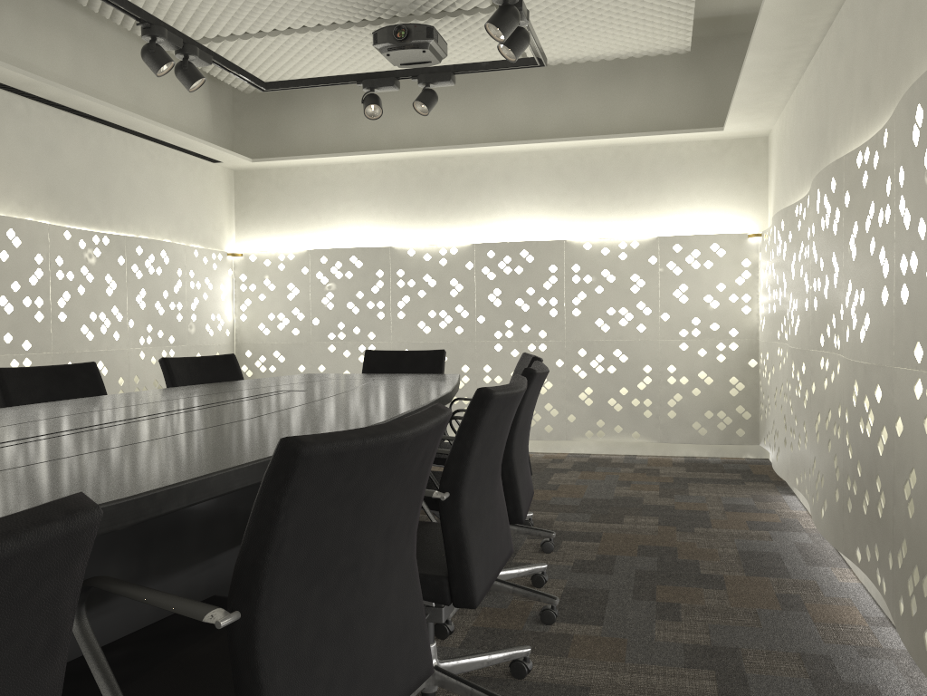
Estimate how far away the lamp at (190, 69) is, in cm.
342.4
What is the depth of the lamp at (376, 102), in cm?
389.8
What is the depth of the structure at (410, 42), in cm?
418.4
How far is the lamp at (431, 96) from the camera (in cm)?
383.9
